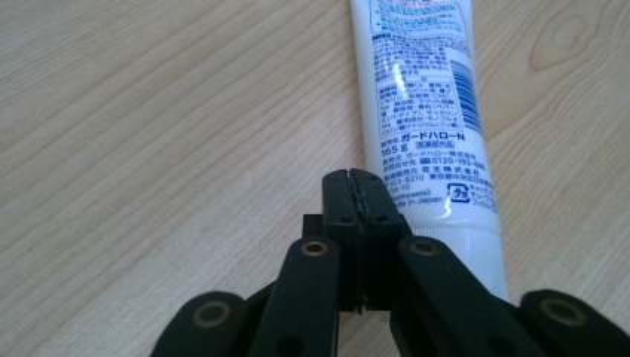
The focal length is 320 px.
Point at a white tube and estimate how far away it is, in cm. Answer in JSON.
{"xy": [425, 150], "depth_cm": 11.0}
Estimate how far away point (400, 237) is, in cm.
7.7
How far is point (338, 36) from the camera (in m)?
0.154
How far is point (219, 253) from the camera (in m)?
0.121
